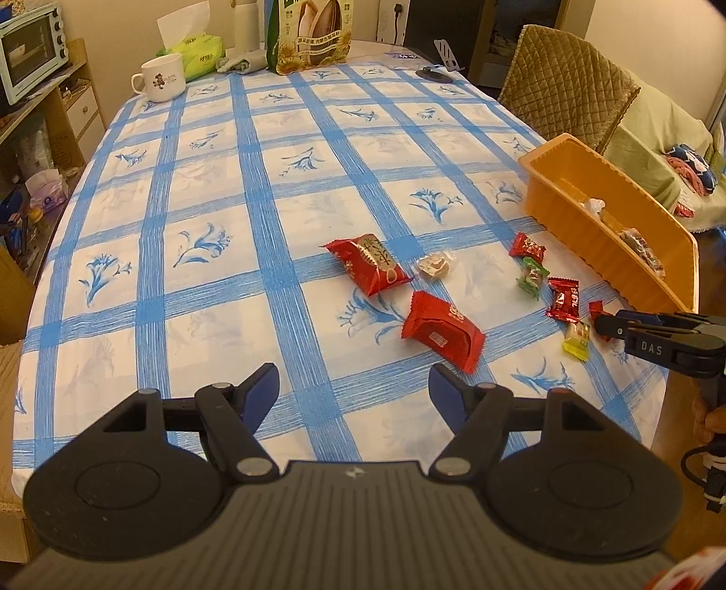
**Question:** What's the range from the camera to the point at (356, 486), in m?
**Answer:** 0.055

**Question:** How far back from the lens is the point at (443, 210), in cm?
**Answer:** 34.6

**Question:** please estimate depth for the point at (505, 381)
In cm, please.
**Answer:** 23.4

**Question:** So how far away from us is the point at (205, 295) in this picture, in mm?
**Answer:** 260

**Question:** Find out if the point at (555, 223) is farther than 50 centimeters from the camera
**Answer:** No

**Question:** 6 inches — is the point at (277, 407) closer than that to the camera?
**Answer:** No

